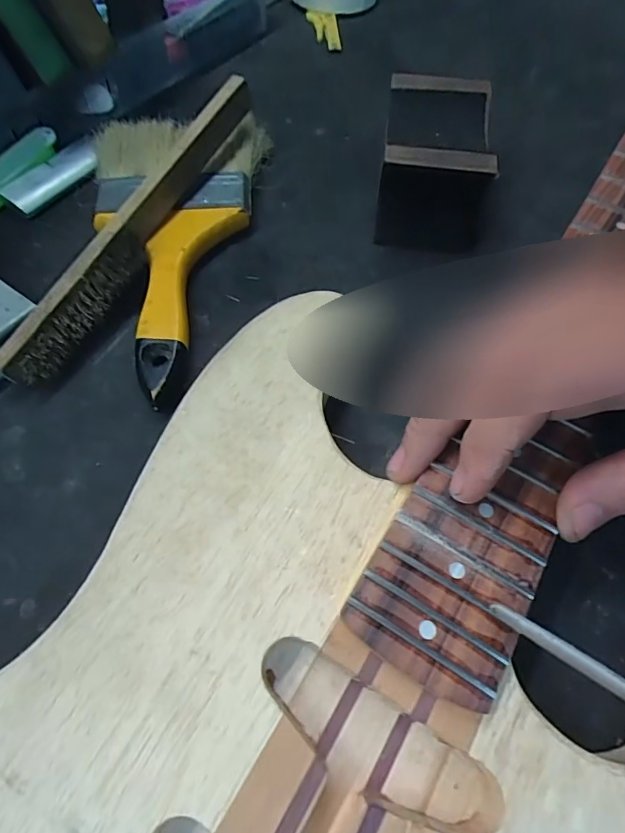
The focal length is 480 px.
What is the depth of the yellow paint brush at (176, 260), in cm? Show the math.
Opposite edges: (169, 119), (161, 412)
Actual size parallel to the image plane ≈ 18.1 cm
Size in the image = sqrt((169 - 161)^2 + (412 - 119)^2) = 293 px
Depth = focal length * actual size / size in the image = 480 * 18.1 / 293 = 29.7 cm
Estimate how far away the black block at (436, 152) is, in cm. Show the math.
Opposite edges: (449, 77), (429, 251)
Actual size parallel to the image plane ≈ 11.3 cm
Size in the image = sqrt((449 - 429)^2 + (251 - 77)^2) = 175 px
Depth = focal length * actual size / size in the image = 480 * 11.3 / 175 = 31.0 cm
